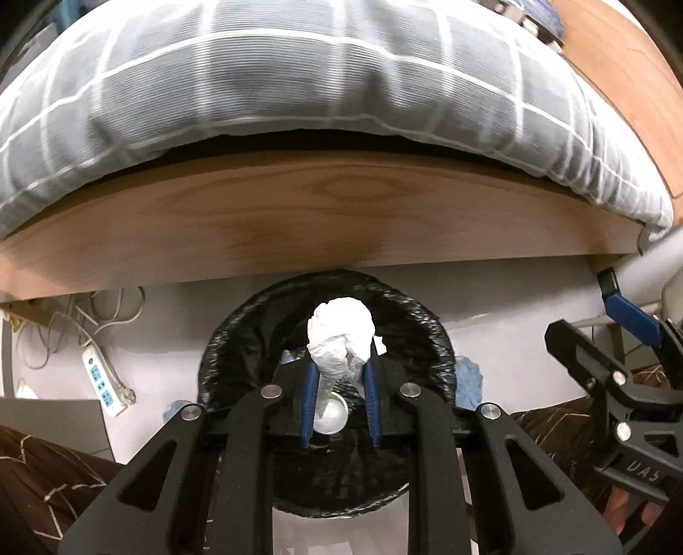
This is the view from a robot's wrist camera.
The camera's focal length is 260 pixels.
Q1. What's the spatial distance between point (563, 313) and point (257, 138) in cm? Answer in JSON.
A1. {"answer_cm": 96.8}

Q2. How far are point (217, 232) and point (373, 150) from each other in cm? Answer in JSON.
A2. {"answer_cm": 12.8}

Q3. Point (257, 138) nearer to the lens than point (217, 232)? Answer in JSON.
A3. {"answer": true}

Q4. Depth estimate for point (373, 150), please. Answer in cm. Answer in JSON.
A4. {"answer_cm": 14.0}

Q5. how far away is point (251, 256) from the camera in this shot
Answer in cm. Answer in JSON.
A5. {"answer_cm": 23.2}

